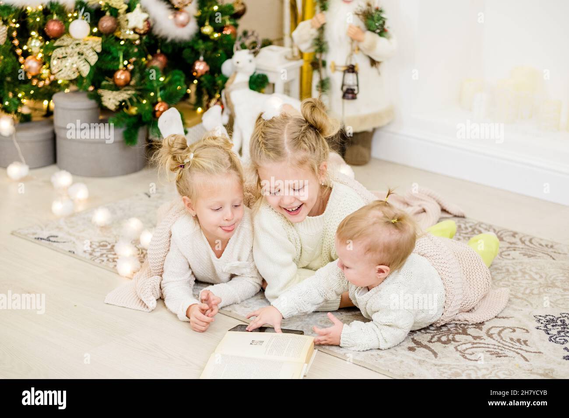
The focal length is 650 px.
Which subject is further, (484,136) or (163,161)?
(484,136)

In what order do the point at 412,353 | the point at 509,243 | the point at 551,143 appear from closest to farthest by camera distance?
the point at 412,353, the point at 509,243, the point at 551,143

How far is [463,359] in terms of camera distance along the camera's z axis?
1.63m

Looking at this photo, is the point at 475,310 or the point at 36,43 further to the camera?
the point at 36,43

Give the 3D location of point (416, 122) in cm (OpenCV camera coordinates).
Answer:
(63, -41, 308)

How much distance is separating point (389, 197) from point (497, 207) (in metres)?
0.48

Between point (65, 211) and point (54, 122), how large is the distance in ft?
1.91

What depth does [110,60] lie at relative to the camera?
8.89ft

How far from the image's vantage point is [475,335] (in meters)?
1.74

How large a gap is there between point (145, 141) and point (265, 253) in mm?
1343

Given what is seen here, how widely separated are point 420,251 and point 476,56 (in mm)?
1851

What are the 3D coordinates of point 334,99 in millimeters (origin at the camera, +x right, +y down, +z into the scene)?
(229, -505, 2971)

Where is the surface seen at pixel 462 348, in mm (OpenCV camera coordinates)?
(462, 363, 1675)

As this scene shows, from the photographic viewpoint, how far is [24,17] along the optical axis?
272 cm

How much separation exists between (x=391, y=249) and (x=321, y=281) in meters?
0.27

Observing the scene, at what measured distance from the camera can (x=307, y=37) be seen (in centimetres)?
290

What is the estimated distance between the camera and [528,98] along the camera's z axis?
9.79ft

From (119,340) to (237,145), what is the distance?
139 cm

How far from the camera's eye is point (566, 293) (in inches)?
77.2

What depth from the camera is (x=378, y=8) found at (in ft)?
9.27

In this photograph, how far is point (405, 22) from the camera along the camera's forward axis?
2969 mm

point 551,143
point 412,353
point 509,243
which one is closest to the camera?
point 412,353

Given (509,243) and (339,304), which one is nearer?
(339,304)
